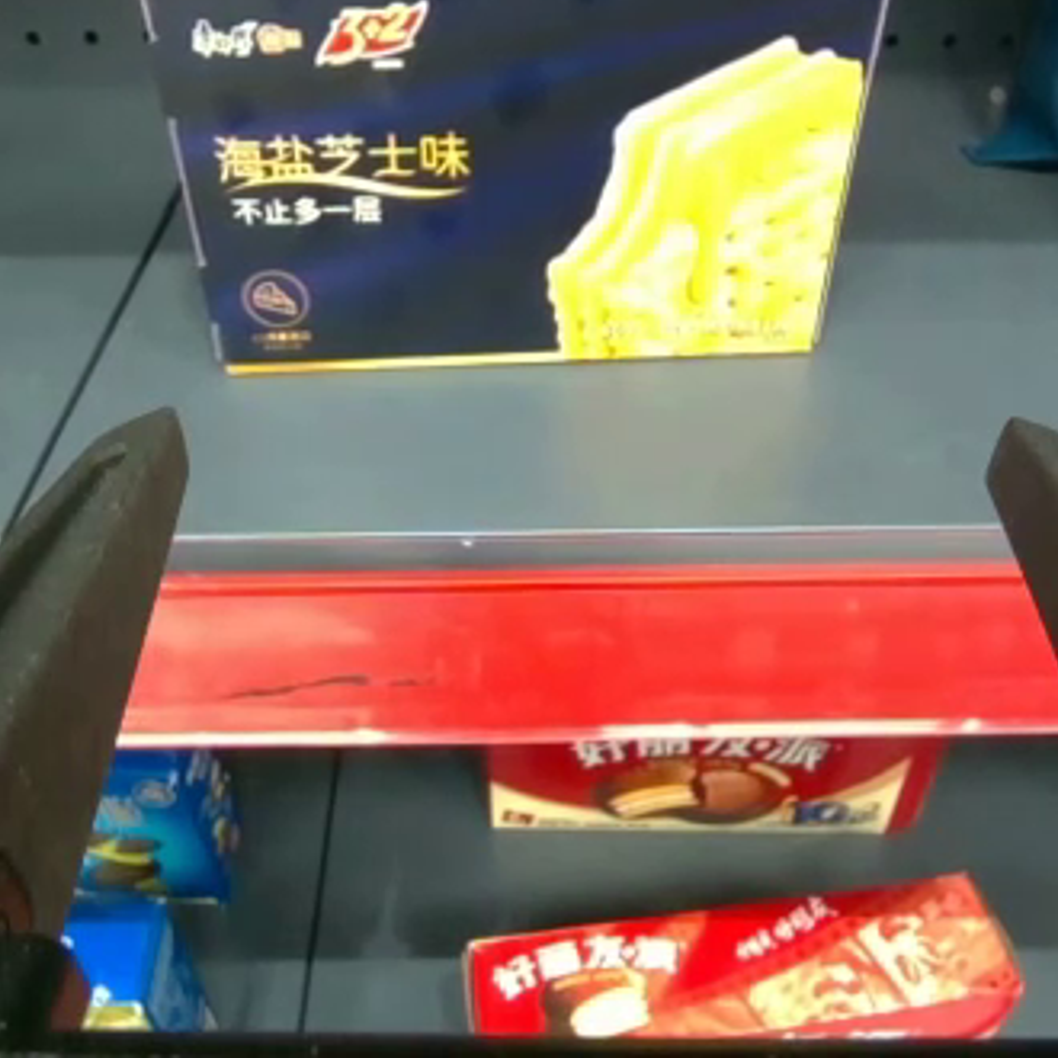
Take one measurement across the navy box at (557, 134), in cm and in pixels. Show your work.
Physical span ≈ 18.5 cm
Edge pixels: (174, 148), (860, 124)
Span in pixels = √((860 − 174)² + (148 − 124)²) = 686 px
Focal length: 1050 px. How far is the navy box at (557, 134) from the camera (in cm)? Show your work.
Depth = focal length × physical span ÷ span in pixels = 1050 × 18.5 ÷ 686 = 28.3 cm
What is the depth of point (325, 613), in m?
0.254
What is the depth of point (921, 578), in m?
0.252
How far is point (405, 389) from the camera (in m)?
0.307
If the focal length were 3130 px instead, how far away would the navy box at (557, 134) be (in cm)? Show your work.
Depth = focal length × physical span ÷ span in pixels = 3130 × 18.5 ÷ 686 = 84.4 cm
